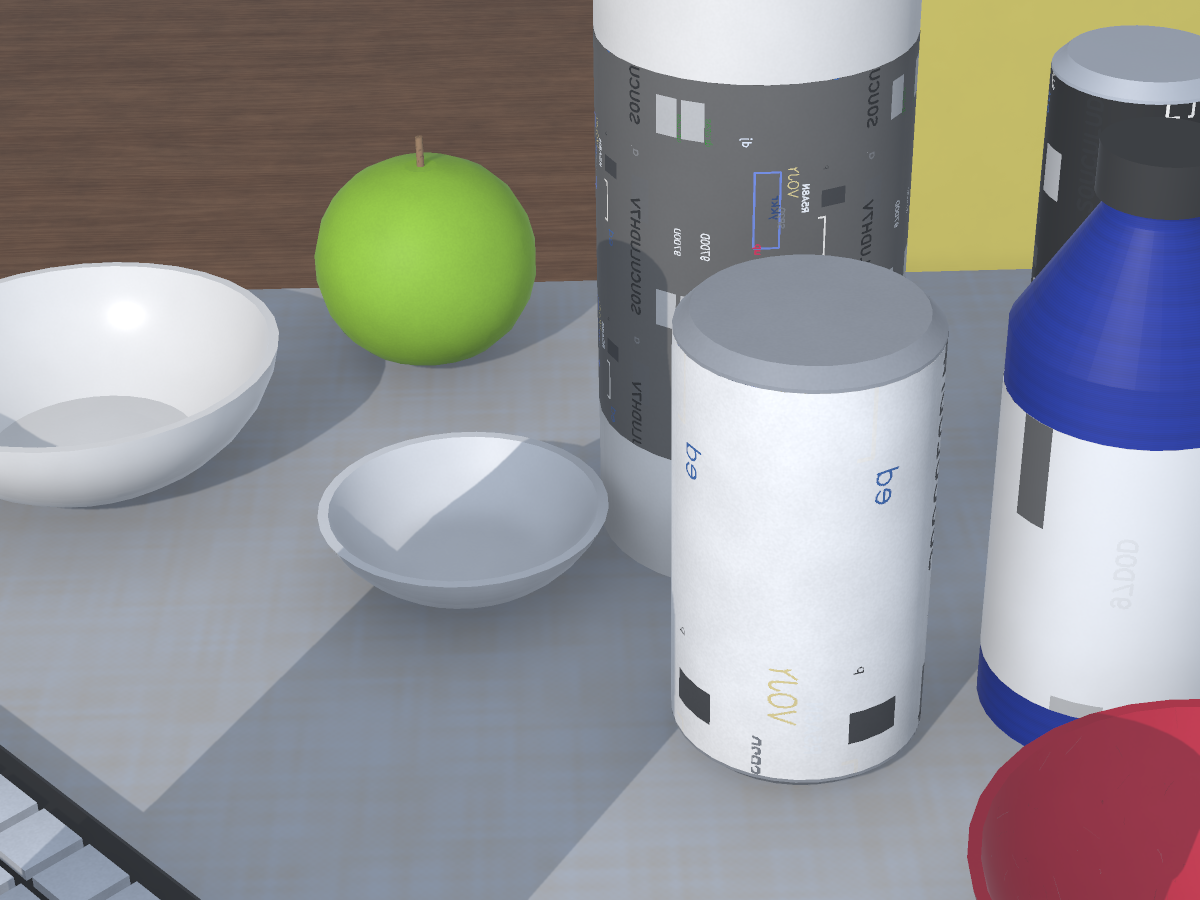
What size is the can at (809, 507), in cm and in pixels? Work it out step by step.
True span ≈ 13.3 cm
Endpoints: (807, 784), (811, 255)
Span in pixels = √((811 − 807)² + (784 − 255)²) = 529 px
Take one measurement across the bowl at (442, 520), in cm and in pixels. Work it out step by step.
True span ≈ 8.2 cm
Endpoints: (318, 520), (604, 520)
Span in pixels = 604 − 318 = 286 px
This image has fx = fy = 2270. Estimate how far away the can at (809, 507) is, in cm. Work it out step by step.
Depth = focal length × true span ÷ span in pixels = 2270 × 13.3 ÷ 529 = 57.1 cm
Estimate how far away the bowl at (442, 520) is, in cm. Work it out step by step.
Depth = focal length × true span ÷ span in pixels = 2270 × 8.2 ÷ 286 = 65.1 cm
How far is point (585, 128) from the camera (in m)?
2.896
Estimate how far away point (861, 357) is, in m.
0.520
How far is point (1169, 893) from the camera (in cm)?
53.4
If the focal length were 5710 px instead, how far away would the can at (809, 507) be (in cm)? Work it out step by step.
Depth = focal length × true span ÷ span in pixels = 5710 × 13.3 ÷ 529 = 143.6 cm
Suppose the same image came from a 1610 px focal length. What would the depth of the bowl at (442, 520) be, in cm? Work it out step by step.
Depth = focal length × true span ÷ span in pixels = 1610 × 8.2 ÷ 286 = 46.2 cm
